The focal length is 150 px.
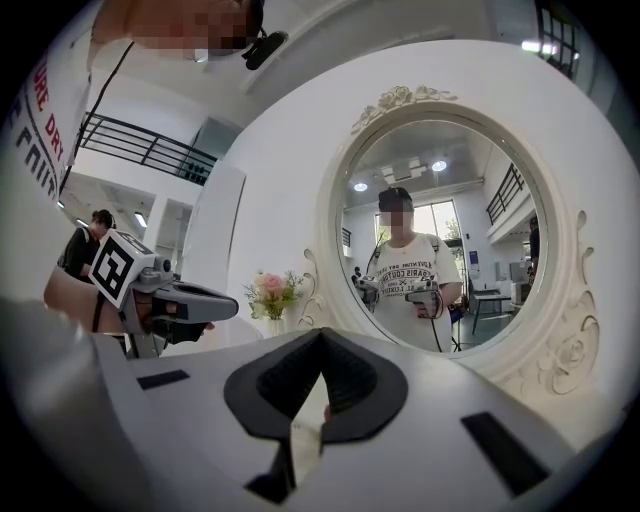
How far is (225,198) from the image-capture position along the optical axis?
0.914 m

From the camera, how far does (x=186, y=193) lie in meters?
2.315

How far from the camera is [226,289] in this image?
0.876 m

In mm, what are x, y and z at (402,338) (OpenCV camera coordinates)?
(153, 160, 248)

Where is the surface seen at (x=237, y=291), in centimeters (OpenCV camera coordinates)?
(-45.9, 19.9, 74.4)

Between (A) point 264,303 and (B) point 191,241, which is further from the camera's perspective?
(B) point 191,241

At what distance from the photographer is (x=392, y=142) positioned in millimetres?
332

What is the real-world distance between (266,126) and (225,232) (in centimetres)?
102.0

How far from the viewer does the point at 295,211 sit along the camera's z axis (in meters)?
0.502

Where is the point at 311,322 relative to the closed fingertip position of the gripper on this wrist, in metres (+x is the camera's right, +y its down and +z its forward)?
(-0.020, 0.115, 0.249)

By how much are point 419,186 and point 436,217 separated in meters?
0.083

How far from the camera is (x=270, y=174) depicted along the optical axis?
717mm

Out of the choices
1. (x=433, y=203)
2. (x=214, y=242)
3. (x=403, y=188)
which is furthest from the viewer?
(x=214, y=242)

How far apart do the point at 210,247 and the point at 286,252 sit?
0.672 metres

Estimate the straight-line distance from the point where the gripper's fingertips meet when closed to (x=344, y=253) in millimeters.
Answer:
263

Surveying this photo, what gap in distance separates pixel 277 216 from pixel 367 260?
0.409 m

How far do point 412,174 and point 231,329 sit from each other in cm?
93.6

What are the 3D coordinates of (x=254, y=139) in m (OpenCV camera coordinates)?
(-0.661, -1.125, 1.190)

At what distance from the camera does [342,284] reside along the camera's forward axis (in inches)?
12.71

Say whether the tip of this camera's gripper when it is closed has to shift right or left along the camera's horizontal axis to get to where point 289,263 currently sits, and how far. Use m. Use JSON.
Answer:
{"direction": "left", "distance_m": 0.097}

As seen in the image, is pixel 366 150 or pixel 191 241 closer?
pixel 366 150

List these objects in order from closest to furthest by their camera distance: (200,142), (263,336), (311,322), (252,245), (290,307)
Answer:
(311,322)
(290,307)
(263,336)
(252,245)
(200,142)

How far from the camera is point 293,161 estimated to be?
1.920 ft

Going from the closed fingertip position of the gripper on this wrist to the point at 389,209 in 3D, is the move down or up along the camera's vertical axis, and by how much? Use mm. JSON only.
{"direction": "up", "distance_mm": 157}

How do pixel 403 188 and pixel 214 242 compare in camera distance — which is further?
pixel 214 242

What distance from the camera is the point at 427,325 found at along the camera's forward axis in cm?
23.0

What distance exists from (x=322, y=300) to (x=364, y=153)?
1.340 feet
